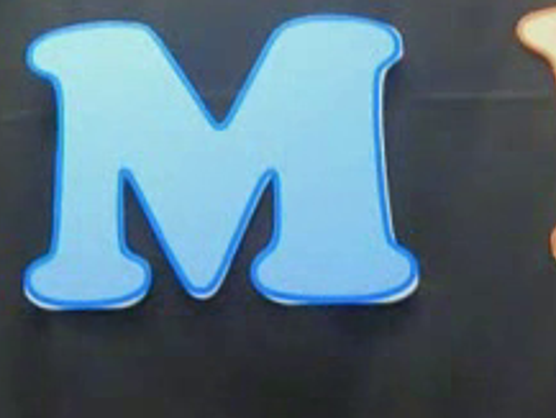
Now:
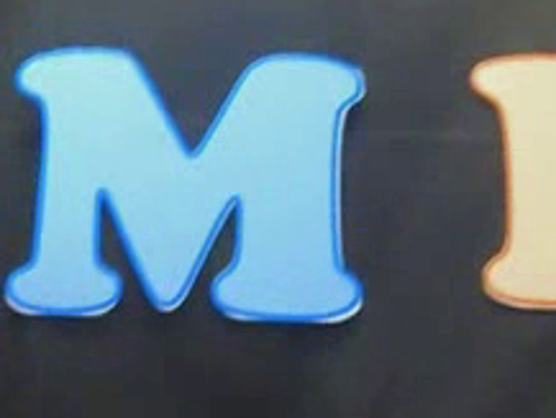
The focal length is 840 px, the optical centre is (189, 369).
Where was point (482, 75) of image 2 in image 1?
[529, 28]
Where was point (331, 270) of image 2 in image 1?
[382, 243]
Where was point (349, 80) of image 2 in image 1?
[385, 39]
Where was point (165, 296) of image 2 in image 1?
[199, 281]
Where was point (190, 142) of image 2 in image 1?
[218, 114]
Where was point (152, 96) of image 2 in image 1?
[173, 68]
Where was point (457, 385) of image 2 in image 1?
[529, 366]
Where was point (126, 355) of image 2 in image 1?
[161, 349]
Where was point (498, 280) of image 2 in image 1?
out of view
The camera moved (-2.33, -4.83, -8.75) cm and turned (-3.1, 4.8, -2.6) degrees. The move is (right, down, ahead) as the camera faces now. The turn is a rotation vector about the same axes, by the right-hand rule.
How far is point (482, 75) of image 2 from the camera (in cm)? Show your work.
In image 1: (529, 28)
Lens distortion: too large to triangulate
Depth by eye ≈ 78.7 cm
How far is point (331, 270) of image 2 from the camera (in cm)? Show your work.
In image 1: (382, 243)
Lens distortion: too large to triangulate
Depth by eye ≈ 80.9 cm
